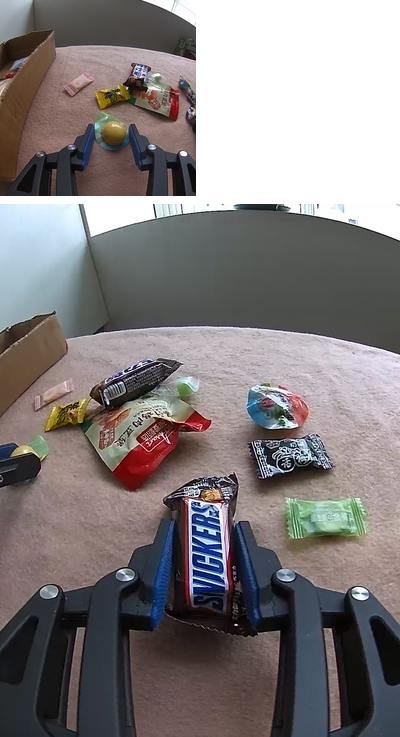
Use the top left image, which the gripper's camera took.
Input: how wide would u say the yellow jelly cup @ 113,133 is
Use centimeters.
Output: It's about 2.7 centimeters across.
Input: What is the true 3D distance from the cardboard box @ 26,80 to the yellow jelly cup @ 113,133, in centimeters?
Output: Approximately 12.1 centimeters.
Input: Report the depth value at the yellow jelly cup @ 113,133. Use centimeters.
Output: Roughly 10.8 centimeters from the viewpoint.
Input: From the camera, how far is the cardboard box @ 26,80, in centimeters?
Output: Approximately 10.0 centimeters.
